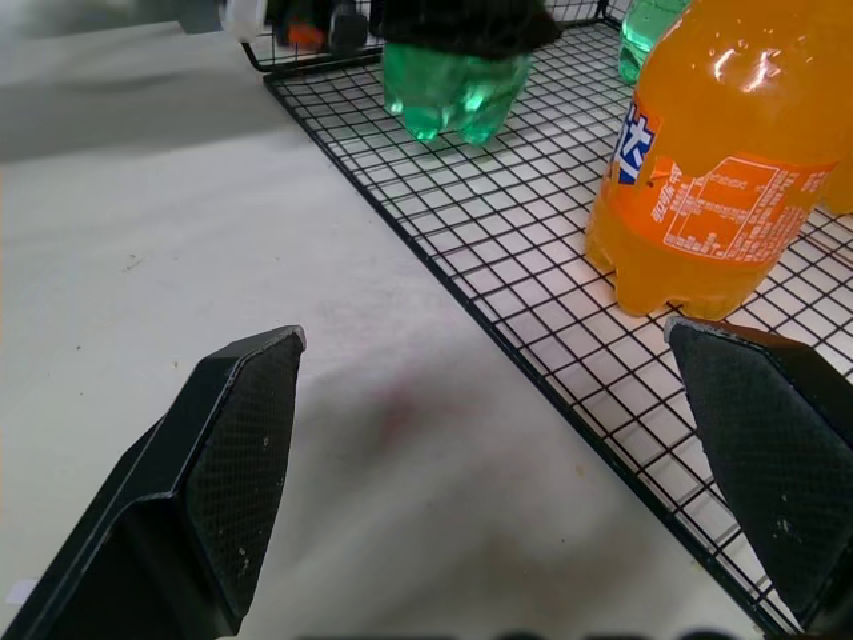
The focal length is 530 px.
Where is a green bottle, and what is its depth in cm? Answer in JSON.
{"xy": [443, 92], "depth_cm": 21.5}
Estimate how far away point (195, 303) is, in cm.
17.5
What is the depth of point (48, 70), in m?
0.271
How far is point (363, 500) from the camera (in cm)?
13.6
